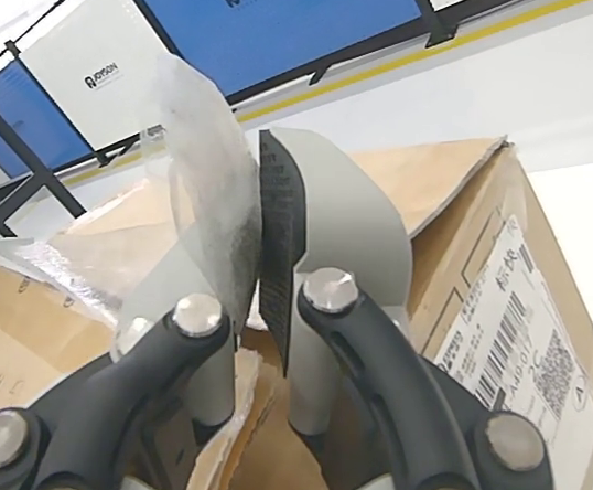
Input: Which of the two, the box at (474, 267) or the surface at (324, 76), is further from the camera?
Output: the surface at (324, 76)
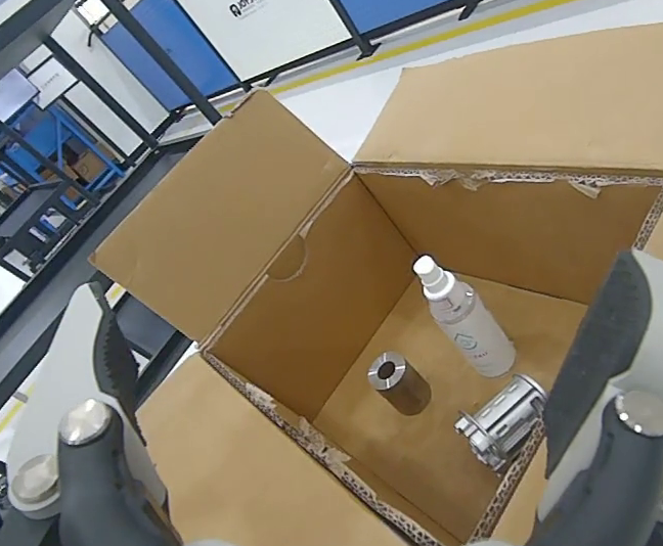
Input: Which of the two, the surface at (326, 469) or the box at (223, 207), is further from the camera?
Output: the box at (223, 207)
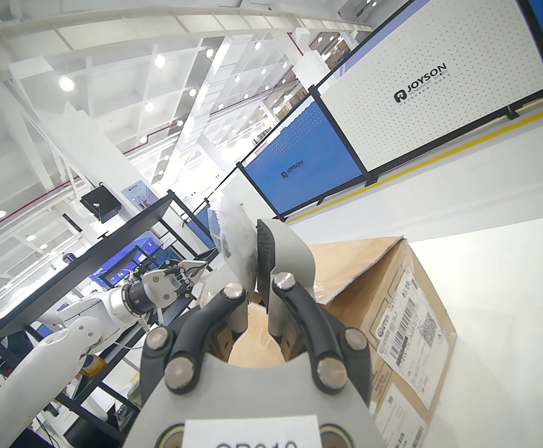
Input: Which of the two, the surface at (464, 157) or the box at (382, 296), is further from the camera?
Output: the surface at (464, 157)
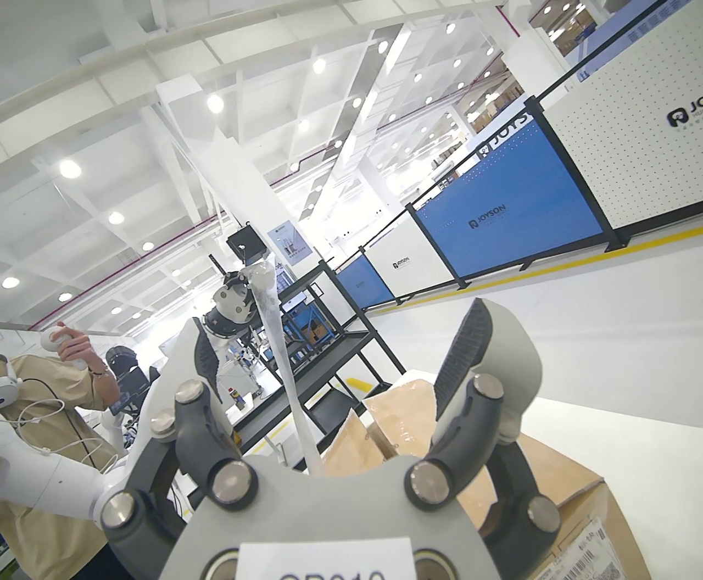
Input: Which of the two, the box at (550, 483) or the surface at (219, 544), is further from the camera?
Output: the box at (550, 483)
